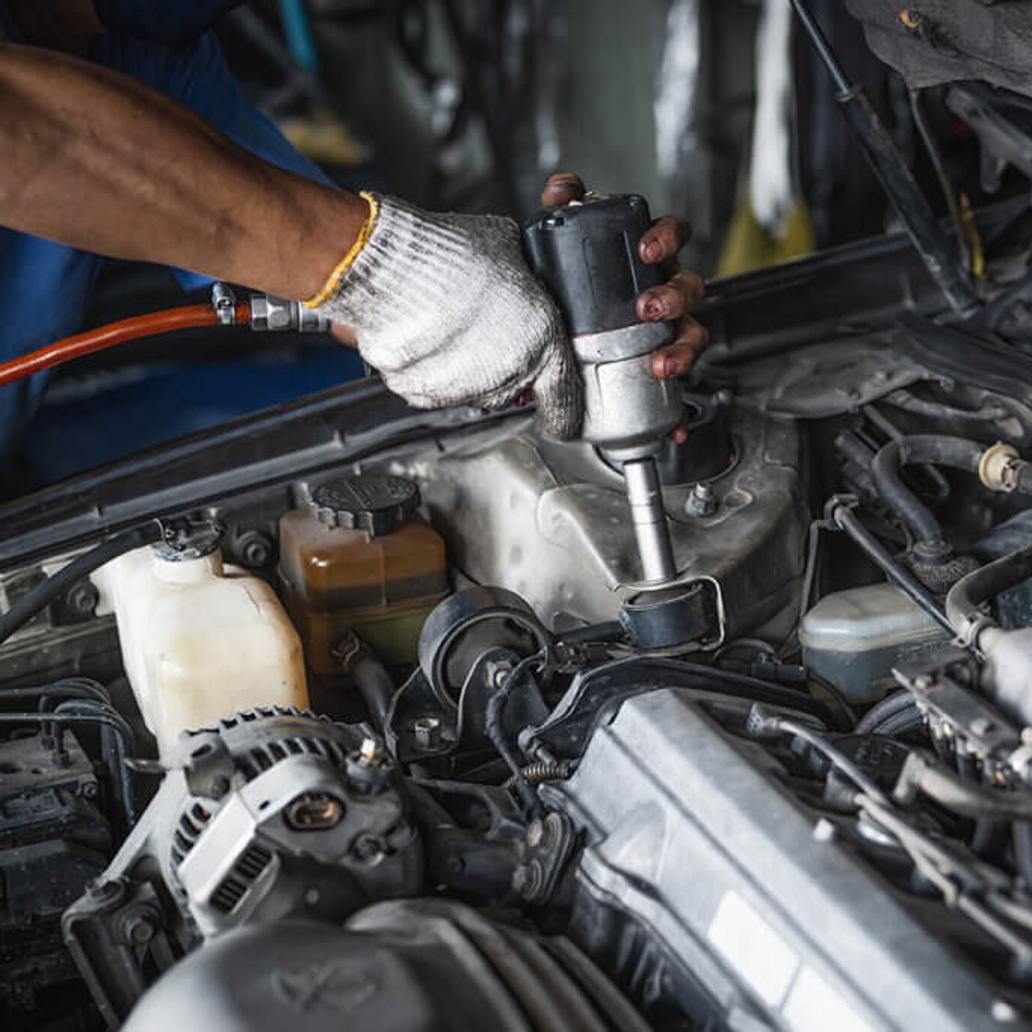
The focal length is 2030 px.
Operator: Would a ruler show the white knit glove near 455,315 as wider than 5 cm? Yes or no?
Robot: yes
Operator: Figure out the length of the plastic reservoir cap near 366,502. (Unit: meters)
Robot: 0.060 m end to end.
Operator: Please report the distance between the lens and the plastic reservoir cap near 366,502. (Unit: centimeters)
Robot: I'd say 112.8 cm.
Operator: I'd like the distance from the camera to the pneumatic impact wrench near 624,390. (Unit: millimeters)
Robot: 1074 mm or so.
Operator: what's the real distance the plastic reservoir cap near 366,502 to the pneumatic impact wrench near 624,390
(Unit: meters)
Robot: About 0.168 m apart.
